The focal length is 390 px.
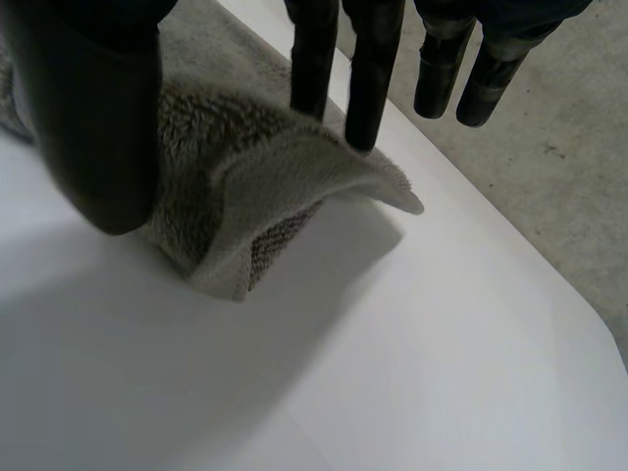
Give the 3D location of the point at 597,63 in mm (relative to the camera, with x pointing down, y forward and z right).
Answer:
(-222, 503, 377)

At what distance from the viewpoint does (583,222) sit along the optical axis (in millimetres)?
552

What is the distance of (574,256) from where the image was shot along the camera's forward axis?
22.33 inches

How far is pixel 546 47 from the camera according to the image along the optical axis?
53.1cm

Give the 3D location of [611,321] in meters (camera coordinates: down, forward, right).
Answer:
(0.130, 0.558, 0.439)

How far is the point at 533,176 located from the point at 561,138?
62mm

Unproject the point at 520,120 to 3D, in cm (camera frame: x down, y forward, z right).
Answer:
(-16.7, 56.9, 31.1)

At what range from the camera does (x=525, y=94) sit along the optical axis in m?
0.558

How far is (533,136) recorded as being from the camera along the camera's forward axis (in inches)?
22.20

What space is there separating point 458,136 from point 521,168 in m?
0.107

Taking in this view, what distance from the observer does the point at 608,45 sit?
1.616 feet

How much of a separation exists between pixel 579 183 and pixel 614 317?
20.2cm

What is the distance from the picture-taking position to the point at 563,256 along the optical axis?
57.4cm

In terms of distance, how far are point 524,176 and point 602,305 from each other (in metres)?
0.220

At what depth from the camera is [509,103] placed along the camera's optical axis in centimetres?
57.2

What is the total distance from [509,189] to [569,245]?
0.118m

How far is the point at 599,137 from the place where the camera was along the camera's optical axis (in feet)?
1.705
